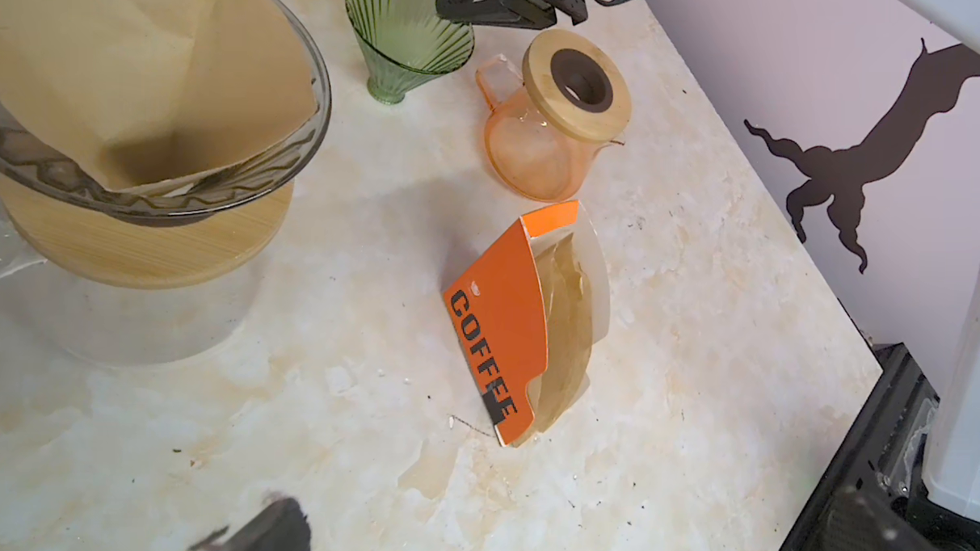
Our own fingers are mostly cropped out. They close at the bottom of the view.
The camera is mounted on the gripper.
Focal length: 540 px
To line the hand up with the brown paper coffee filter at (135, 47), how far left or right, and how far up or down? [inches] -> 6 in left, 2 in up
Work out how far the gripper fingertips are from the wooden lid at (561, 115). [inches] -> 14 in
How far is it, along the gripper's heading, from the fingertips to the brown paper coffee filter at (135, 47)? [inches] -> 6 in
